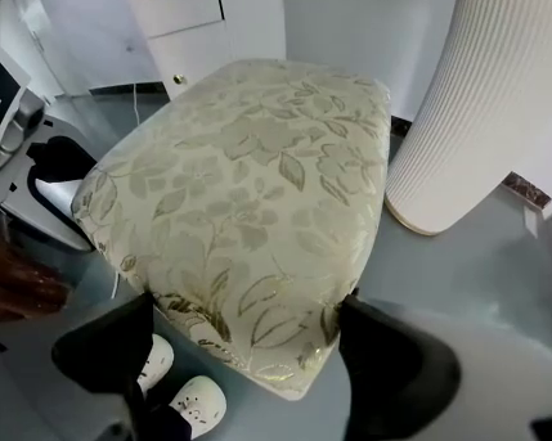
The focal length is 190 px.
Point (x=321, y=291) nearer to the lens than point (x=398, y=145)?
Yes
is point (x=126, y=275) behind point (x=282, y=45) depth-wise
No
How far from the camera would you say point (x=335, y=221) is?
Around 11.1 cm
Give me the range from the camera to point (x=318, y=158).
Around 12.3 cm
